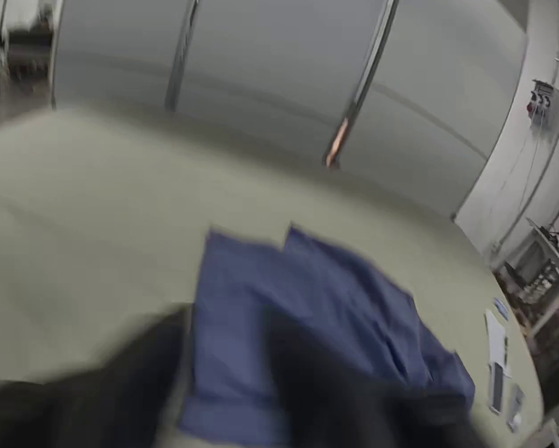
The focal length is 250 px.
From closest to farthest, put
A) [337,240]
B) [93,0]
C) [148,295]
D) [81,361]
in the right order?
[81,361] < [148,295] < [337,240] < [93,0]

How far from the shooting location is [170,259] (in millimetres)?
380

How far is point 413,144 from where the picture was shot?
141.1cm

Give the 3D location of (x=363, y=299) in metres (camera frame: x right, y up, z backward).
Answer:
(0.169, -0.150, -0.479)

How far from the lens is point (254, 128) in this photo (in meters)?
1.360

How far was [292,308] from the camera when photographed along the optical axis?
1.079 ft

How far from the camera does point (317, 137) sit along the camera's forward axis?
4.592 ft

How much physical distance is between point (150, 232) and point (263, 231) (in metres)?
0.231

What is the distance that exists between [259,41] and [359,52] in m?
0.543

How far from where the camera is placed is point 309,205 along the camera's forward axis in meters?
0.703

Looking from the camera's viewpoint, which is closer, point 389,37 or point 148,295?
point 148,295

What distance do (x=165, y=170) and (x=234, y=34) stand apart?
3.231ft

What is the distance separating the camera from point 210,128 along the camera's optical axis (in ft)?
3.078

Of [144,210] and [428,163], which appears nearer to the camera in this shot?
[144,210]

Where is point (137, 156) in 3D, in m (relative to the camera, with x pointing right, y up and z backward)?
(-0.366, 0.172, -0.566)

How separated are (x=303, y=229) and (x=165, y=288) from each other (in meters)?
0.352

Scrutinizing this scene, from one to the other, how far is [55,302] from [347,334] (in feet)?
1.396

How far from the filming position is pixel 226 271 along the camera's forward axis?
1.340 feet

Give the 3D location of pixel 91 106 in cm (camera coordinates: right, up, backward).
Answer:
(-71.6, 45.3, -71.6)

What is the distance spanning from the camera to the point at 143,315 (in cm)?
29.4

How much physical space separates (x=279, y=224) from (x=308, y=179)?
0.340m

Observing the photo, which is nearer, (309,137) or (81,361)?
(81,361)

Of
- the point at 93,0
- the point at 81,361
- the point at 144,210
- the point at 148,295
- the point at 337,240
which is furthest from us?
the point at 93,0
